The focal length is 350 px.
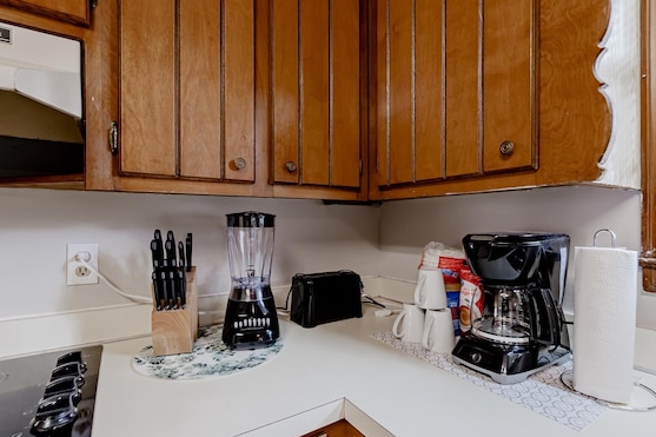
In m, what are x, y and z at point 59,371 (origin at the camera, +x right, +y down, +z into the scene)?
(-0.65, 0.37, 0.88)

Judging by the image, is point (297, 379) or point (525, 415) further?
point (297, 379)

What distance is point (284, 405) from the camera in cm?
70

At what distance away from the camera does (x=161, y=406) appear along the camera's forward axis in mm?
714

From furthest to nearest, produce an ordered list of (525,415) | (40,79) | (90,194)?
(90,194)
(40,79)
(525,415)

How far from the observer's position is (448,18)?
0.93m

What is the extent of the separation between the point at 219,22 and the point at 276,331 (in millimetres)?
900

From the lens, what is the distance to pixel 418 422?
2.06 ft

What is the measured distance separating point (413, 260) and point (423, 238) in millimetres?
114

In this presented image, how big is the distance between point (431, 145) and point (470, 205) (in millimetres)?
373

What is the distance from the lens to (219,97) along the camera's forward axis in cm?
99

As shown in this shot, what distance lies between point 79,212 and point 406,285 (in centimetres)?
121

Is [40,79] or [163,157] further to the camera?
[163,157]

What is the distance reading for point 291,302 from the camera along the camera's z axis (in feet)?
4.24

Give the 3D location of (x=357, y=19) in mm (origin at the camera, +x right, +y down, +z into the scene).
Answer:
(105, -693, 1215)

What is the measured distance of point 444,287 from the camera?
103 cm

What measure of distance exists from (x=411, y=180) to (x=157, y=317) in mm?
817

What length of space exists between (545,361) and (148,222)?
1220 millimetres

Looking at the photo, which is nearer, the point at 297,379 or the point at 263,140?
the point at 297,379

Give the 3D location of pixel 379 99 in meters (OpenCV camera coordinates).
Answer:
(0.18, -0.40, 1.18)

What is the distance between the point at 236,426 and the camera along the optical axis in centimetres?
64

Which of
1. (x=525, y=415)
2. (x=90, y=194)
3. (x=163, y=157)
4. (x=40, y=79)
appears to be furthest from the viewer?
(x=90, y=194)

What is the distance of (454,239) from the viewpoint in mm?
1302
